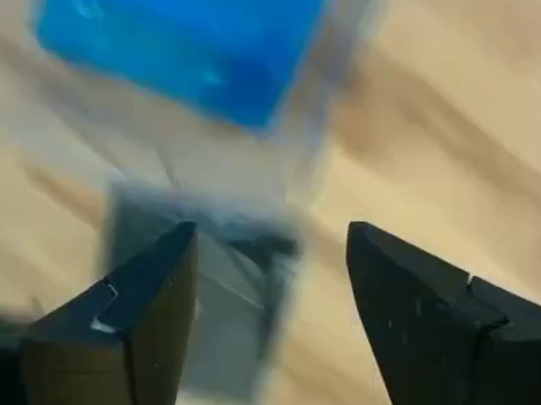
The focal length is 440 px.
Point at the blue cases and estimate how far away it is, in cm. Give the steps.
Location: (195, 10)
Opposite edges: (37, 29), (314, 29)
Span in the image = 314 - 37 = 277 px
True span ≈ 14.0 cm
Distance from the camera = focal length · true span / span in the image = 440 · 14.0 / 277 = 22.2 cm
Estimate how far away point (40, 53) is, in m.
0.267
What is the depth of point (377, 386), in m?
0.300
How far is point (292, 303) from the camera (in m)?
0.291
